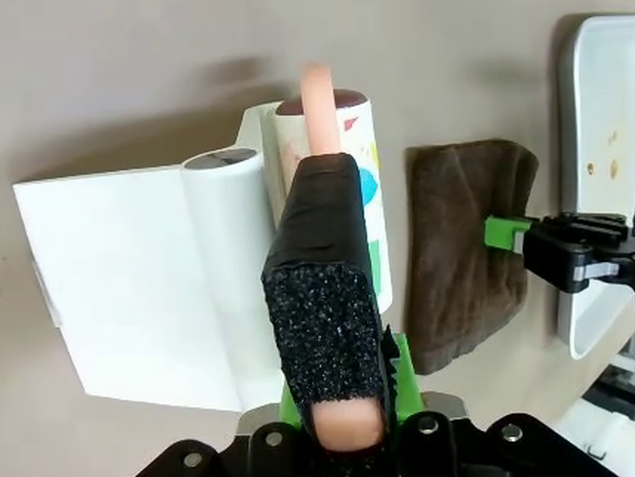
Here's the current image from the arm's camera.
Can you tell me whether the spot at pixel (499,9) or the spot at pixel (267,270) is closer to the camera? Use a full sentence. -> For the spot at pixel (499,9) versus the spot at pixel (267,270), closer to the camera is the spot at pixel (267,270).
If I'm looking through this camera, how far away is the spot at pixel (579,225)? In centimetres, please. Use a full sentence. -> The depth at the spot at pixel (579,225) is 31.3 cm.
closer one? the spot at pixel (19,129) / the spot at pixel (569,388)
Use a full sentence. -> For the spot at pixel (19,129) versus the spot at pixel (569,388), closer to the camera is the spot at pixel (19,129).
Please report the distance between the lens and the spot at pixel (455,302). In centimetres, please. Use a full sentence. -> From the lens, the spot at pixel (455,302) is about 37.8 cm away.
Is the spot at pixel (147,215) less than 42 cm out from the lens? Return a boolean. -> true
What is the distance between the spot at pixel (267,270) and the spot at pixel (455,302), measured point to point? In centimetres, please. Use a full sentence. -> The spot at pixel (455,302) lies at a distance from the spot at pixel (267,270) of about 31.0 cm.
